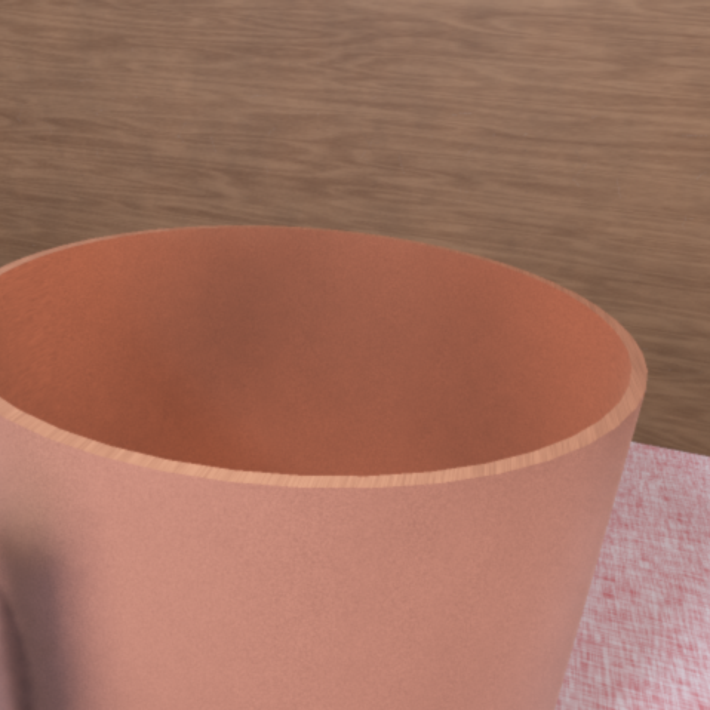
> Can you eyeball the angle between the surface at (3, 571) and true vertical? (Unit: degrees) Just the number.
0
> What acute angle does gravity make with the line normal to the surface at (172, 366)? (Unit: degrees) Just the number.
90
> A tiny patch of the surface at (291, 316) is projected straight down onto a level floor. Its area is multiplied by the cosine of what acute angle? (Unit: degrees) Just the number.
90
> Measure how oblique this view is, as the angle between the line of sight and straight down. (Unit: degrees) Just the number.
67
